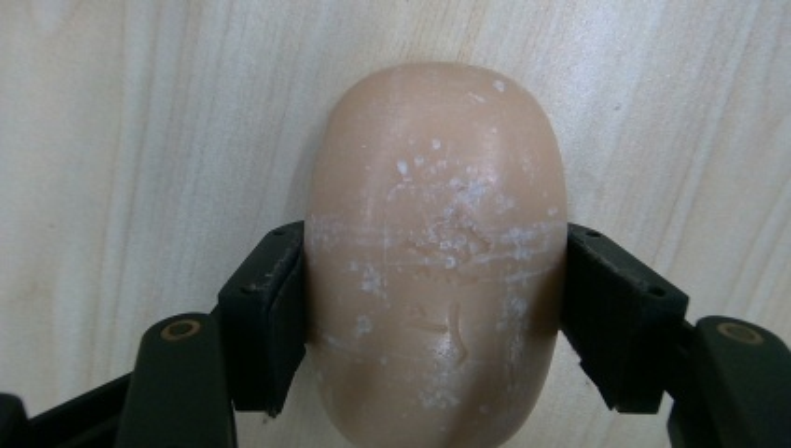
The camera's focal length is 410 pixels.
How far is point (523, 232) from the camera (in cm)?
7.4
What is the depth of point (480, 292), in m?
0.07
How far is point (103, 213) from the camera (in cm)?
10.4
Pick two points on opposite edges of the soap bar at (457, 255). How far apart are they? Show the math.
Actual span ≈ 5.1 cm
Edge pixels: (306, 255), (564, 255)
Span in the image = 564 - 306 = 258 px
